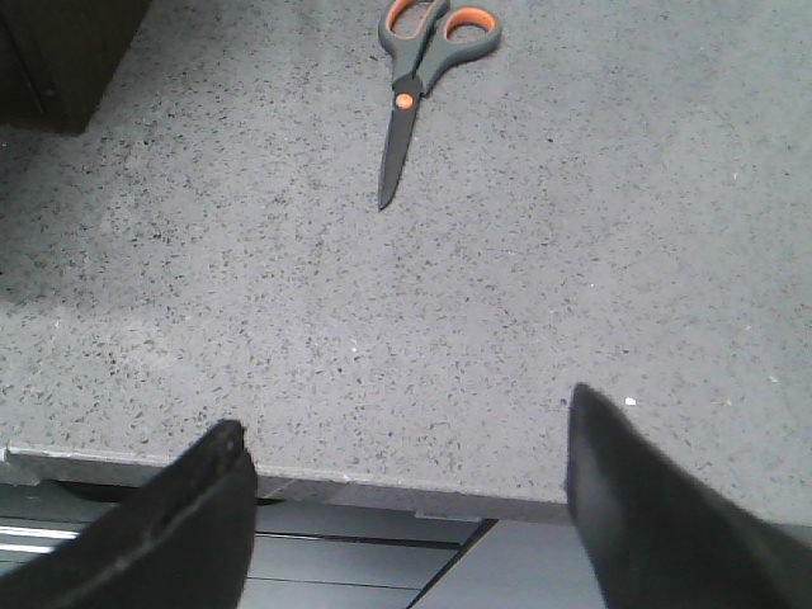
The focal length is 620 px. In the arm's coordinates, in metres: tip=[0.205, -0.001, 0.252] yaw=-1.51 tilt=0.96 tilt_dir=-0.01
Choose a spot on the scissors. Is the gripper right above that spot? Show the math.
Scissors: pixel (424, 53)
Where the gripper would land: (384, 594)
Gap right in the picture ≈ 0.024 m
Gap up in the picture ≈ 0.314 m
Picture right, in the arm's axes = (cos(yaw), sin(yaw)) = (cos(-1.51), sin(-1.51)) = (0.061, -0.998)
Picture up, in the arm's axes = (-sin(yaw), cos(yaw)) = (0.998, 0.061)
Move = gap right × picture right + gap up × picture up = 0.024 × (0.061, -0.998) + 0.314 × (0.998, 0.061) = (0.315, -0.005) m
Goal = tip + move = (0.205, -0.001) + (0.315, -0.005) = (0.520, -0.006) m
Length of the move = √(0.315² + (-0.005)²) = 0.315 m
Lined up (within 0.02 m)? 0.315 ≥ 0.02, so no
